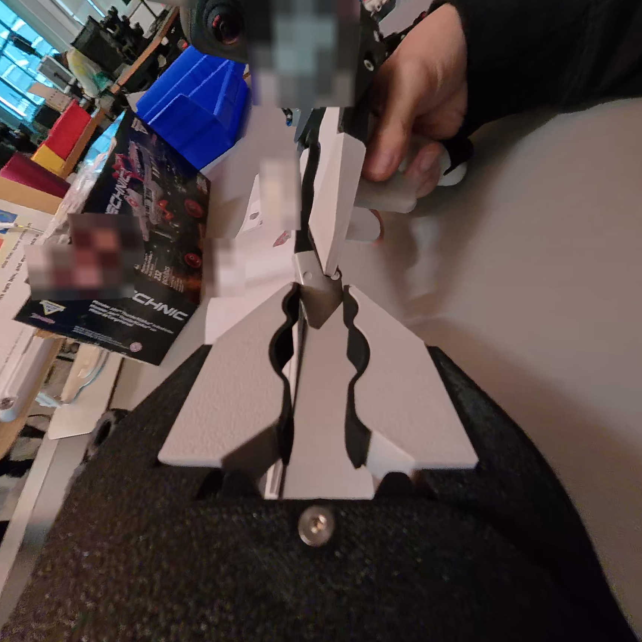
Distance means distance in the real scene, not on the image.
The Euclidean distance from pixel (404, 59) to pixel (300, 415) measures 23.1 cm.
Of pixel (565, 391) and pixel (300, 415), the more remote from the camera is pixel (300, 415).
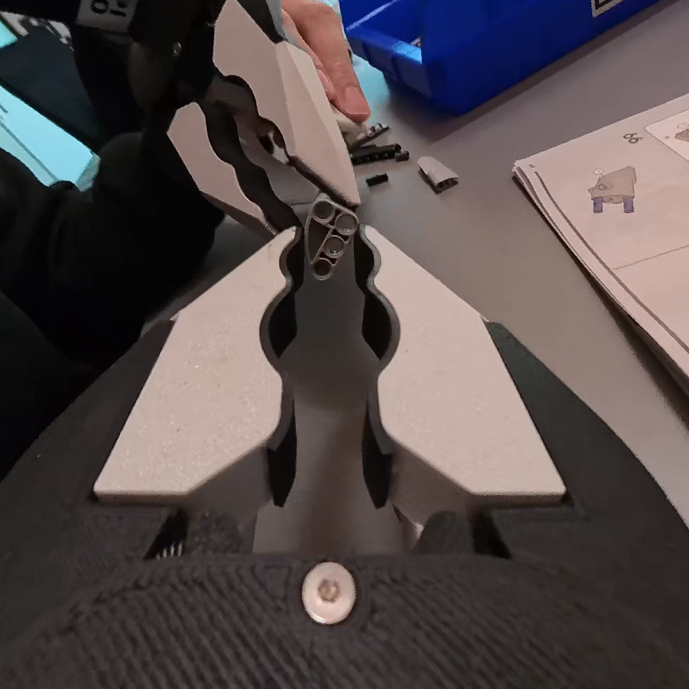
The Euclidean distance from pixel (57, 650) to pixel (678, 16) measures 42.1 cm.
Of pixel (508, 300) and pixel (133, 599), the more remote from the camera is pixel (508, 300).
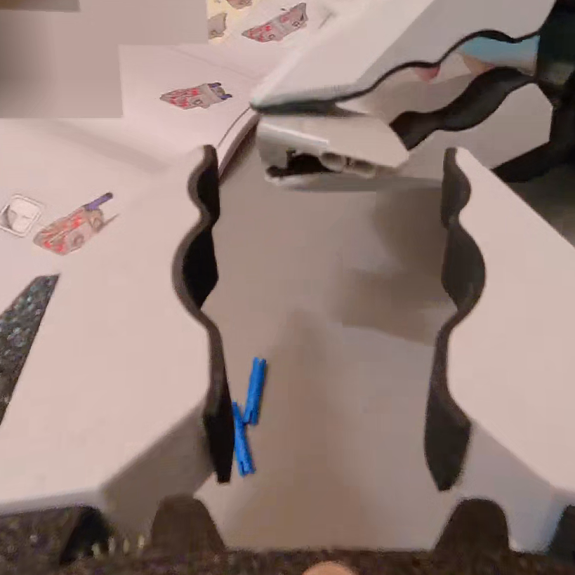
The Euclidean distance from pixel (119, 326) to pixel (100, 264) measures 1.6 cm.
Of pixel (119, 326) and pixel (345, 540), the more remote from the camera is pixel (345, 540).
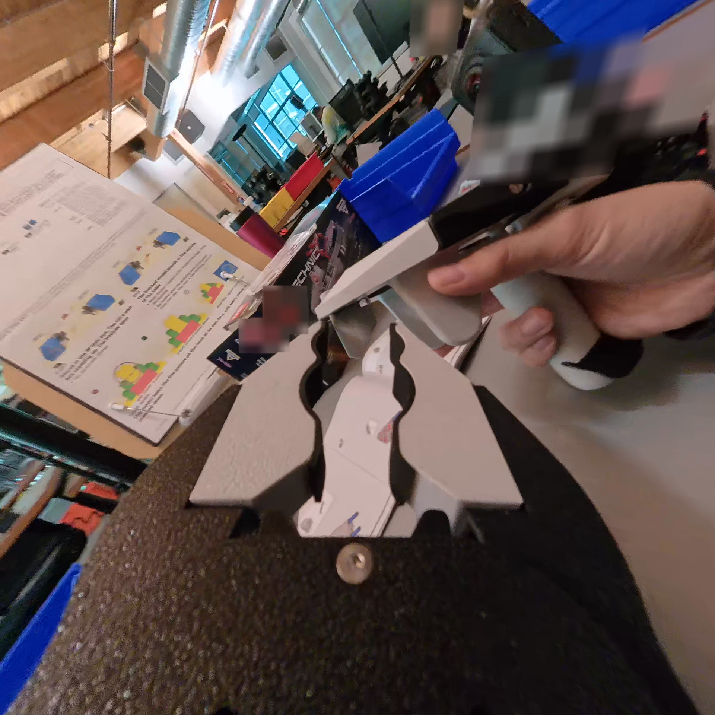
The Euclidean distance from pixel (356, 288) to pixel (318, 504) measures 22.9 cm.
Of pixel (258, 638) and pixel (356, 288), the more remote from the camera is pixel (356, 288).
